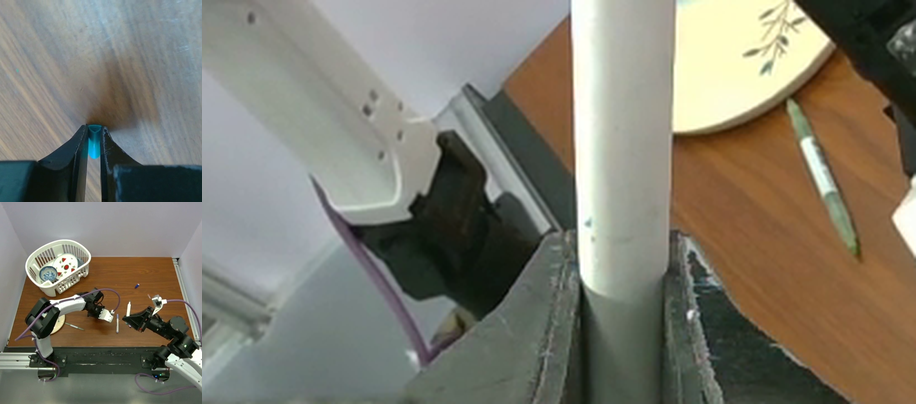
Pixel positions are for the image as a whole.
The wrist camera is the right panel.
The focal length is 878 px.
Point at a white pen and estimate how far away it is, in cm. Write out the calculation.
Position in the image: (621, 112)
Edges: (574, 95), (672, 95)
Apparent size = 672 - 574 = 98 px
True size ≈ 1.2 cm
Distance from the camera = focal length · true size / apparent size = 878 · 1.2 / 98 = 10.8 cm
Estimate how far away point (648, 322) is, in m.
0.123
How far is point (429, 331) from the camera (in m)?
0.682
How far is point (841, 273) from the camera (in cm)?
47.9
